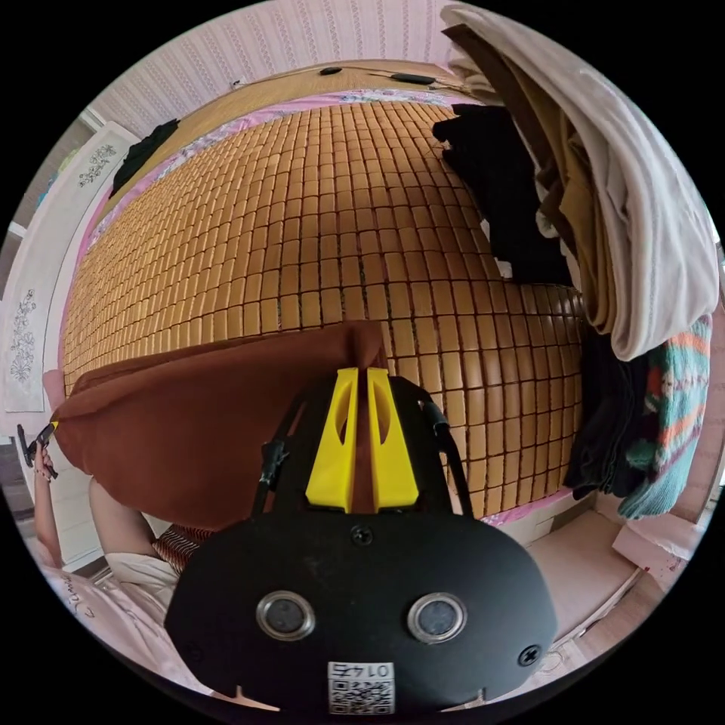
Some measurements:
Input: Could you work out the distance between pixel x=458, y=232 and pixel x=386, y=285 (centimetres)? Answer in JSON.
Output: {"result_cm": 14}
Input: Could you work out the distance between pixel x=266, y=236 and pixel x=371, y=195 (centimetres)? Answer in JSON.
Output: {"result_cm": 17}
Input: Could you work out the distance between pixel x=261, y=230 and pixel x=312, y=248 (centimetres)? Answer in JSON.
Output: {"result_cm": 10}
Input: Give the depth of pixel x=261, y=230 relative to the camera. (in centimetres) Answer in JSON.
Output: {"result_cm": 25}
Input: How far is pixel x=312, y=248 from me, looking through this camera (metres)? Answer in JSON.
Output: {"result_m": 0.25}
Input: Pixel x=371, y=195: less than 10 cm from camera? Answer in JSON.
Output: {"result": false}
